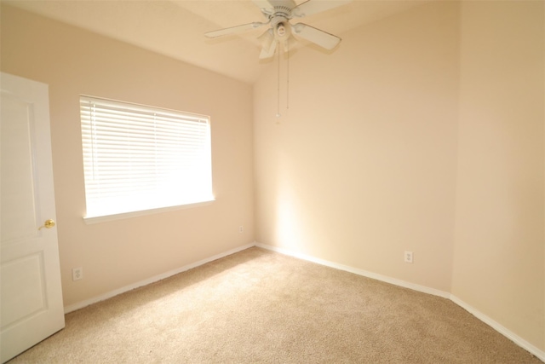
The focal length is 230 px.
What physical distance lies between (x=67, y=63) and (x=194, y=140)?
1.42 m

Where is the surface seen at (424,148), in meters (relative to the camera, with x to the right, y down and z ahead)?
(1.54, -0.34, 2.37)

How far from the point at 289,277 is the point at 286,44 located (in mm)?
2460

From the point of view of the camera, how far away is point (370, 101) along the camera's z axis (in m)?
2.67

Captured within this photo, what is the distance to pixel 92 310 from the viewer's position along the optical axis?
2.17m

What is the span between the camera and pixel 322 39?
169 cm

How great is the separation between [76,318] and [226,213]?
1.94m

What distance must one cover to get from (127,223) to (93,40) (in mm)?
1823

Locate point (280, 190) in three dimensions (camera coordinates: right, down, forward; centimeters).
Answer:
(12, 13, 358)

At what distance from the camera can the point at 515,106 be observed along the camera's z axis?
1718mm

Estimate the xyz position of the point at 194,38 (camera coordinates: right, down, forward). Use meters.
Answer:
(-0.89, -1.64, 2.68)

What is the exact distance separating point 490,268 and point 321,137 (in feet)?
6.84

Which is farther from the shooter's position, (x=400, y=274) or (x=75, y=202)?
(x=400, y=274)

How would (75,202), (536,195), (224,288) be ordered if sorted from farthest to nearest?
(224,288) → (75,202) → (536,195)

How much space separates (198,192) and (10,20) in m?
2.26

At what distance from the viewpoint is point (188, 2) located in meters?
2.29

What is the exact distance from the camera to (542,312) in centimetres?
158

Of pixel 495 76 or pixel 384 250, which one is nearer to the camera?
pixel 495 76

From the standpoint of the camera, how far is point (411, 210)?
97.9 inches

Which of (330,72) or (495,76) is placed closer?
(495,76)

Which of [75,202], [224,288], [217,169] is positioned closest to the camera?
[75,202]

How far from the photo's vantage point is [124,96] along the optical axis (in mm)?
2439

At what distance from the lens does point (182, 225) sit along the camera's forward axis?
3000 mm
